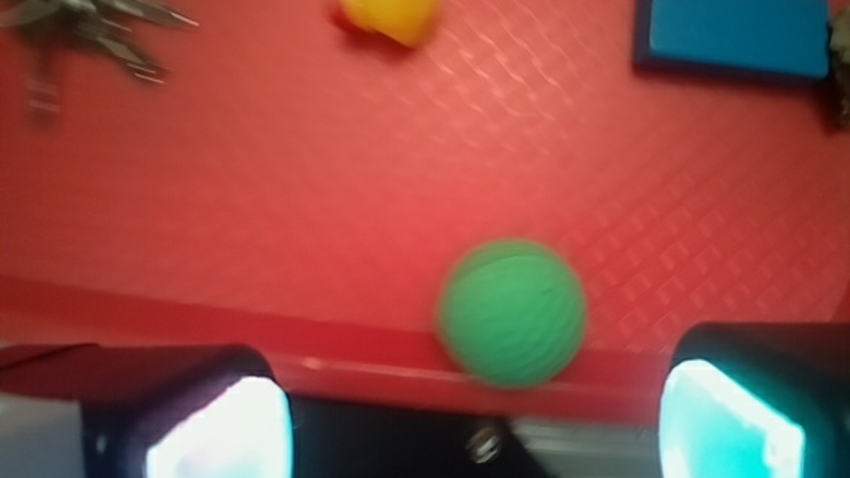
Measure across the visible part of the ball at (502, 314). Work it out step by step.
Physical size ≈ 4.3 cm
Edge pixels: (439, 314), (586, 314)
Size in pixels = 586 - 439 = 147 px
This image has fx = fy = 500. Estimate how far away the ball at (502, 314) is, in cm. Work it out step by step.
Distance from the camera = focal length · physical size / size in pixels = 500 · 4.3 / 147 = 14.6 cm
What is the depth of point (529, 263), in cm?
14.0
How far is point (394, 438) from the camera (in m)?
0.152
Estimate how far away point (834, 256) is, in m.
0.172
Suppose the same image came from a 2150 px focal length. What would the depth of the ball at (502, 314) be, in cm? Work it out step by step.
Distance from the camera = focal length · physical size / size in pixels = 2150 · 4.3 / 147 = 62.9 cm
